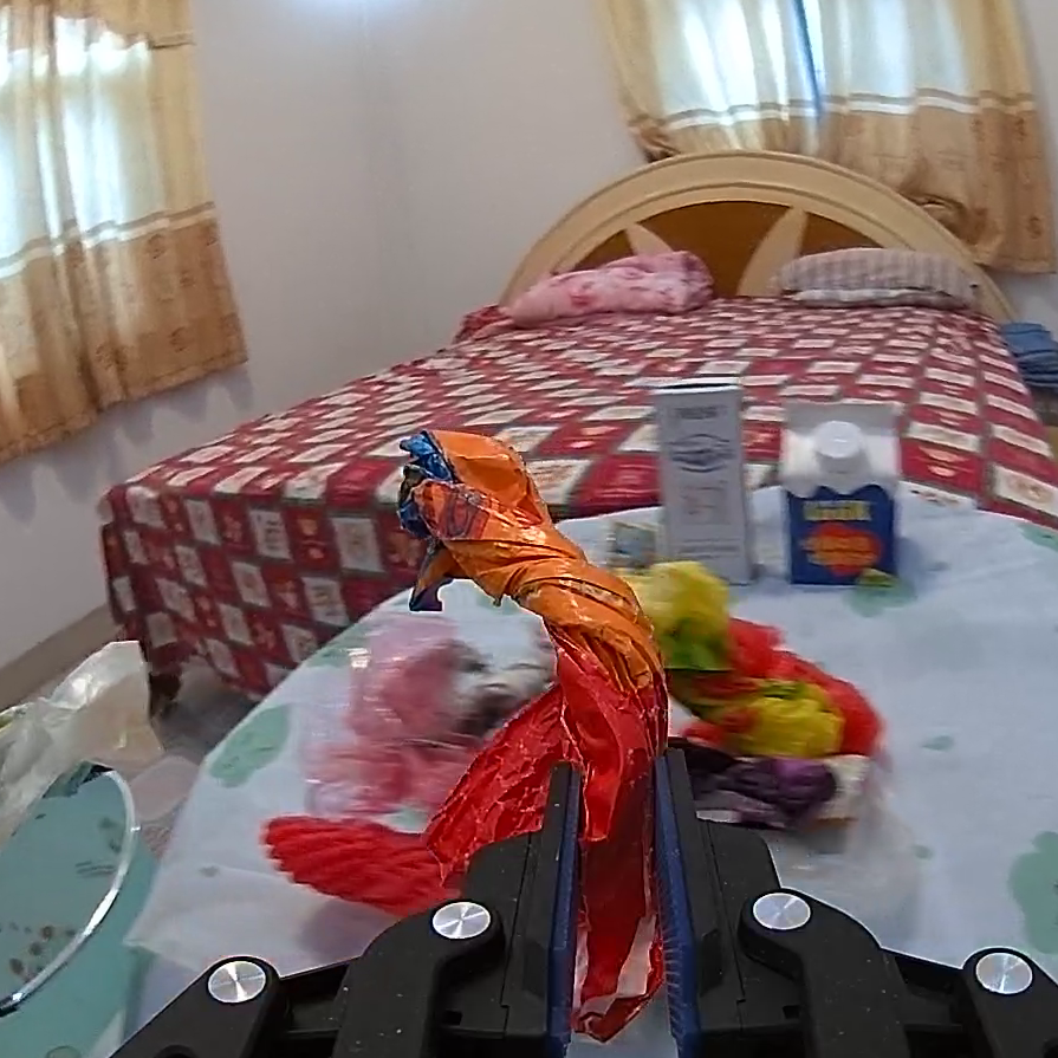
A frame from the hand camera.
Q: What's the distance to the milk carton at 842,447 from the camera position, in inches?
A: around 16.2 in
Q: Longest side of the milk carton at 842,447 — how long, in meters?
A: around 0.115 m
